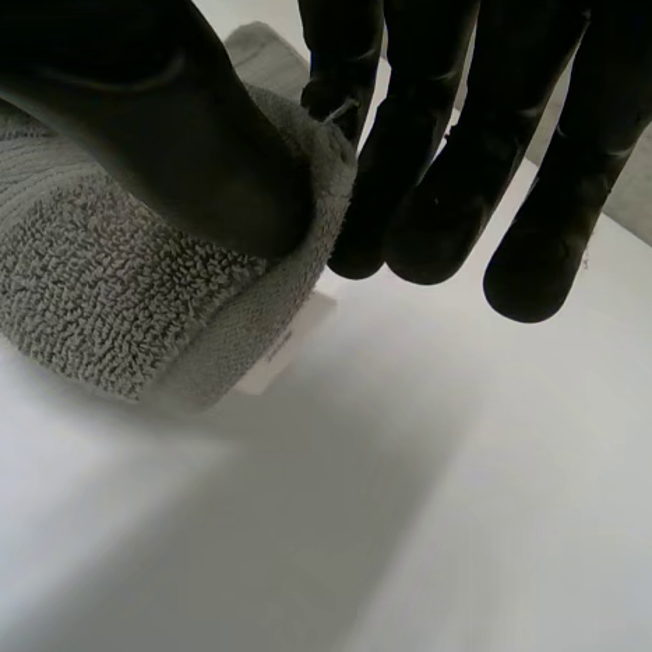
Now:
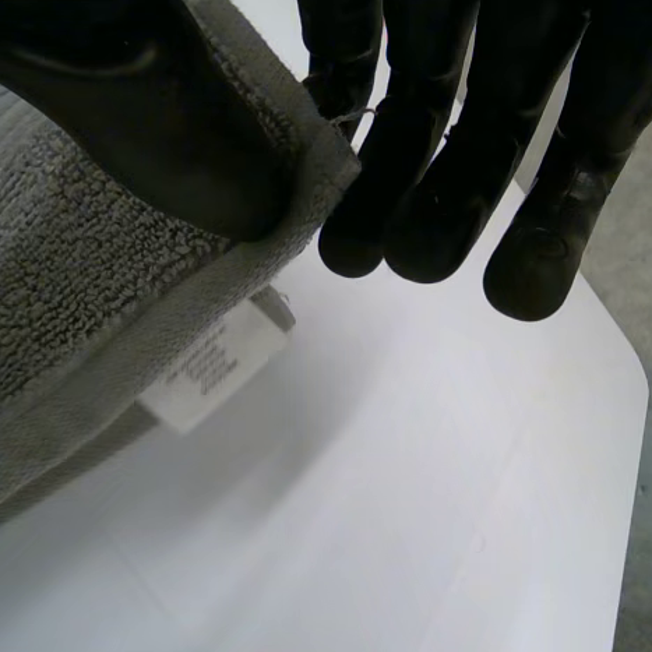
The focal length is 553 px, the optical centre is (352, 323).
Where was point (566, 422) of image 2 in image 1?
out of view
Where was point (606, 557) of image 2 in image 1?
out of view
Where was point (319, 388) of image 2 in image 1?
[631, 559]
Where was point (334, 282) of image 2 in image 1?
[587, 432]
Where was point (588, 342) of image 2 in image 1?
out of view
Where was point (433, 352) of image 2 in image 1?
out of view
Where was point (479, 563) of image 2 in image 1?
out of view
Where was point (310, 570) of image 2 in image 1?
out of view
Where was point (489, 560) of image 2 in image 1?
out of view
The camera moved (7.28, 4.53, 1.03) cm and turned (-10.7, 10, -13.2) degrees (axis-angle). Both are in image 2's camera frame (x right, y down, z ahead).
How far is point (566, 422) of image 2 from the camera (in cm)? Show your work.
Match in image 1: out of view, so can't triangulate
Depth ≈ 42.2 cm
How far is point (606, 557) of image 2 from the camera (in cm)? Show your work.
Match in image 1: out of view, so can't triangulate
Depth ≈ 38.0 cm
